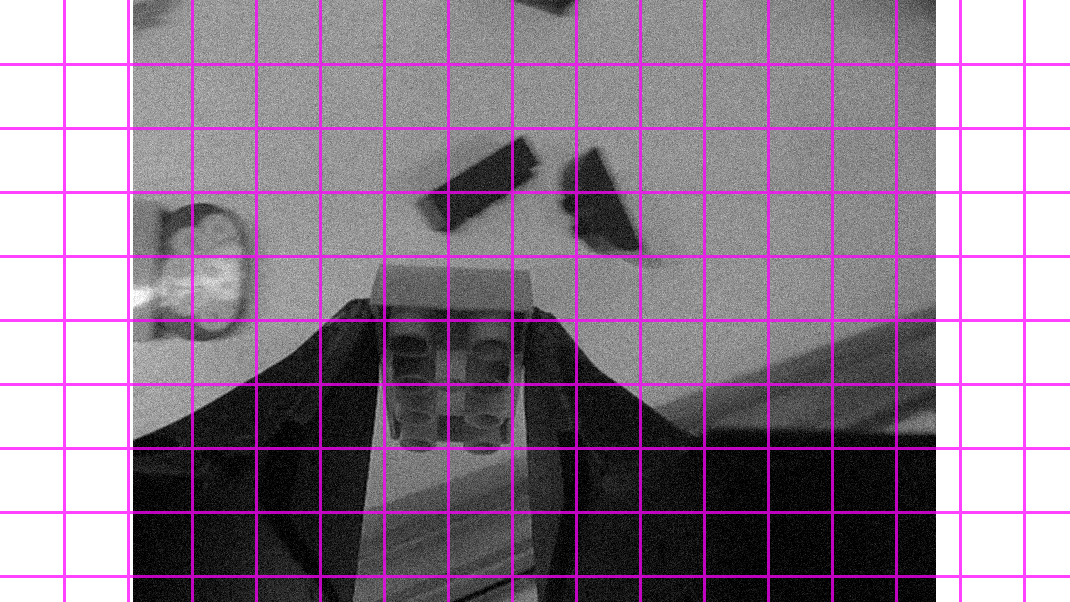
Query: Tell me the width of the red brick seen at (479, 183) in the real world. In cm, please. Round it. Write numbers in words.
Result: Two centimetres
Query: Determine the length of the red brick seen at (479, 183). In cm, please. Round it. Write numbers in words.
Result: Seven centimetres
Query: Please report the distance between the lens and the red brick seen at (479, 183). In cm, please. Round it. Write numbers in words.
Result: Thirty-six centimetres
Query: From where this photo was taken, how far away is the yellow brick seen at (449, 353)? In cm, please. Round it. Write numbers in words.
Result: Fourteen centimetres
